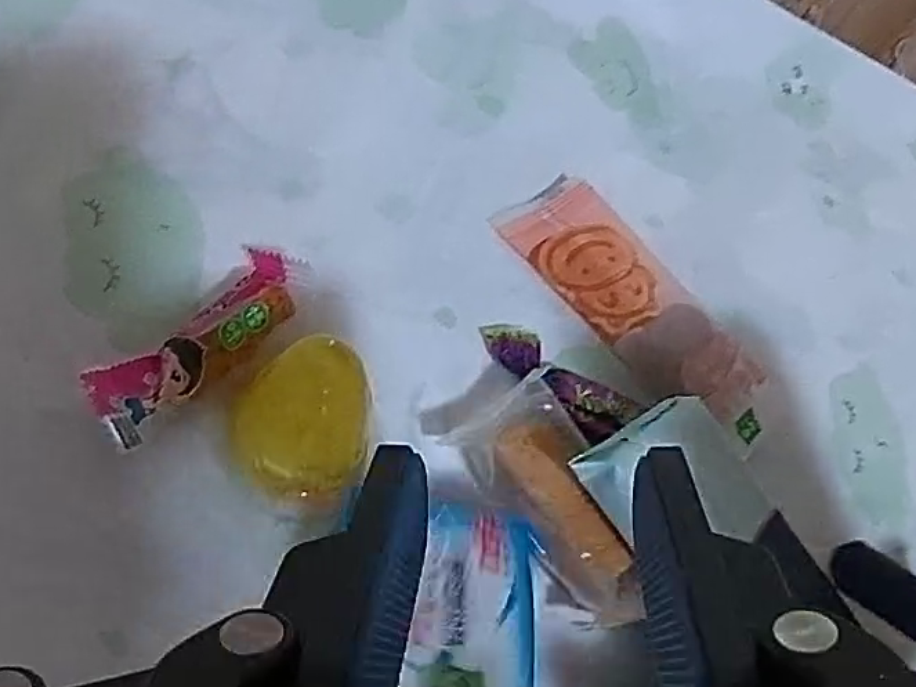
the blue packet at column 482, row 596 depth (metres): 0.197
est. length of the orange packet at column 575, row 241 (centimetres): 11.4
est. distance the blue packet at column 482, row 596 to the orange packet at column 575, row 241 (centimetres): 13.6
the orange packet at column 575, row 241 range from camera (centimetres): 29.6
